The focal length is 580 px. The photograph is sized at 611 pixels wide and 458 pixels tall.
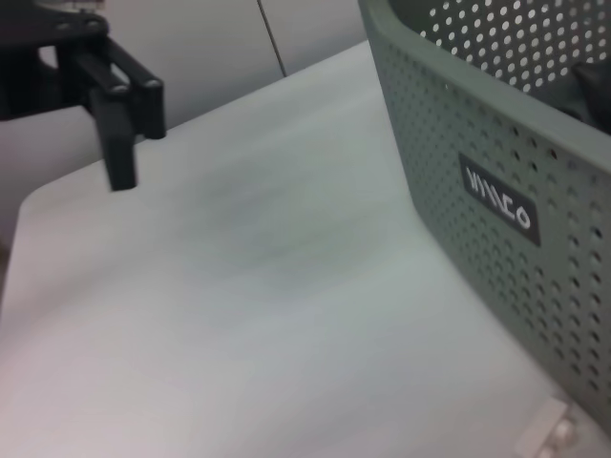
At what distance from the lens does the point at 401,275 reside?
0.37 meters

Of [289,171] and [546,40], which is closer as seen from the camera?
[546,40]

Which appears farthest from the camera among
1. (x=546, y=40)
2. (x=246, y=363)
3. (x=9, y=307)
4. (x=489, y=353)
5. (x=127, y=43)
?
(x=127, y=43)

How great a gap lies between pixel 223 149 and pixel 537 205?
0.42 meters

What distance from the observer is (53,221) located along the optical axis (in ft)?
1.92

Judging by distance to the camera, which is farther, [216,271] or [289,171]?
[289,171]

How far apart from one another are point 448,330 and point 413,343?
20mm

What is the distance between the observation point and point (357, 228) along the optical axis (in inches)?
16.50

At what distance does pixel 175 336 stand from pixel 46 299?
0.507 feet

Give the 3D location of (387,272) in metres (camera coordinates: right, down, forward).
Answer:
(0.049, 0.026, 0.375)

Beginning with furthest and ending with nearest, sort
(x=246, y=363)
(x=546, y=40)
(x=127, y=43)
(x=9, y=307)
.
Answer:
(x=127, y=43) → (x=9, y=307) → (x=546, y=40) → (x=246, y=363)

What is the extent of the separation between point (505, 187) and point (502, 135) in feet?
0.08

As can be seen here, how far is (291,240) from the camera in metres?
0.43

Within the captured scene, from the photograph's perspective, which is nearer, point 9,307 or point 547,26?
point 547,26

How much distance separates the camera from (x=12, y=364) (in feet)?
1.42

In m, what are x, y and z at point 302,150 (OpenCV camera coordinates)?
(-0.009, -0.076, 0.533)

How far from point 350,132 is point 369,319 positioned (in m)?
0.23

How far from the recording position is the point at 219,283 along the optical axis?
42.3 centimetres

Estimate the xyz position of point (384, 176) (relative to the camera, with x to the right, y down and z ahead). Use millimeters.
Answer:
(58, -45, 459)

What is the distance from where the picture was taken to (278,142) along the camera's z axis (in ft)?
1.84

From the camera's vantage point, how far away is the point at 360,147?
1.653 feet

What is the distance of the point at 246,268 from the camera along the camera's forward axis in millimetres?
426

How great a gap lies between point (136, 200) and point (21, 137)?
0.678 feet
